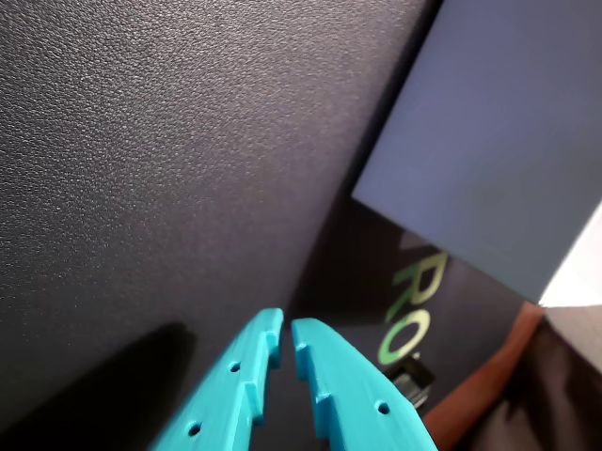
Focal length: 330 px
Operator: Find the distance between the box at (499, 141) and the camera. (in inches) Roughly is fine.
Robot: It's about 4 in away.
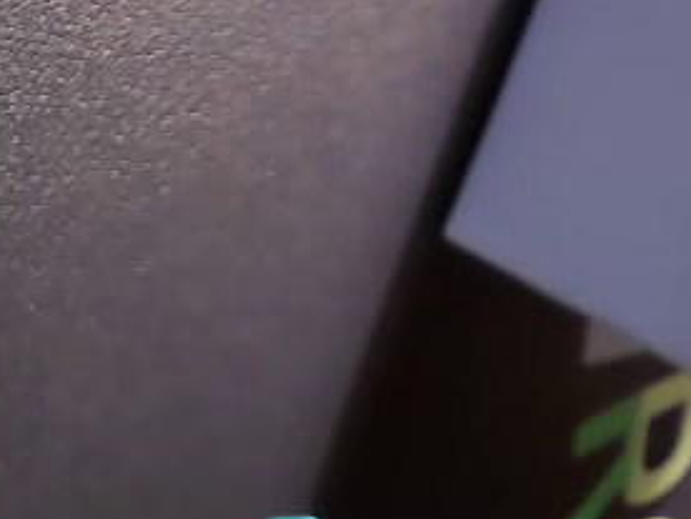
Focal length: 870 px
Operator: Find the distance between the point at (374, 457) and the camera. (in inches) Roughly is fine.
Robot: It's about 6 in away.
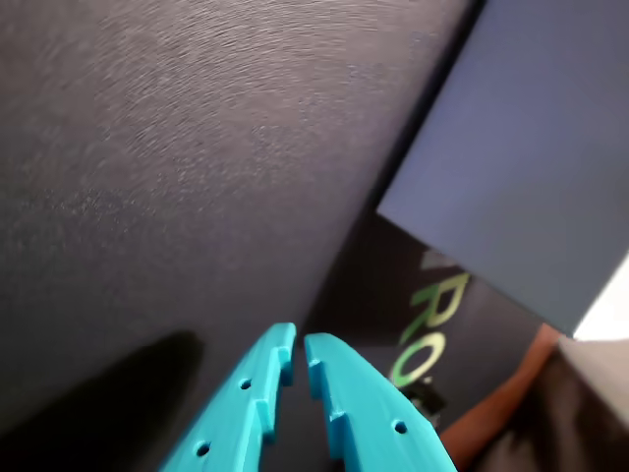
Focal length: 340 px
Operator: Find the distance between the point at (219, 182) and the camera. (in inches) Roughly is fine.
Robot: It's about 4 in away.
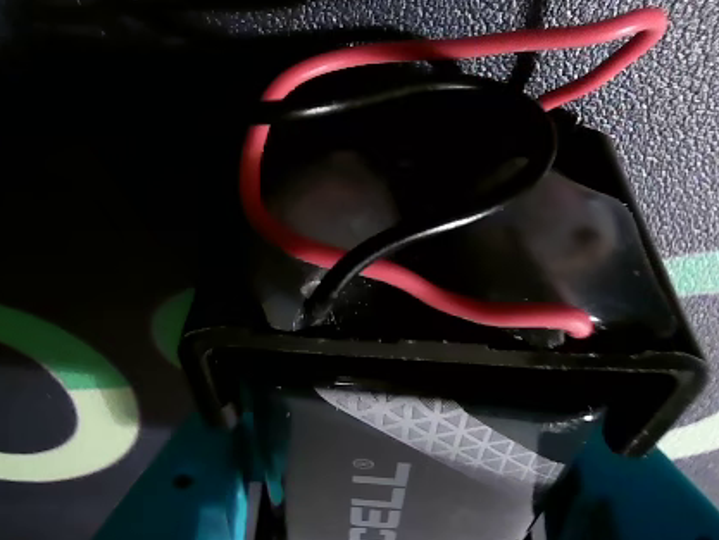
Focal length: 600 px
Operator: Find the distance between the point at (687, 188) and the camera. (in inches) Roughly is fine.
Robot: It's about 4 in away.
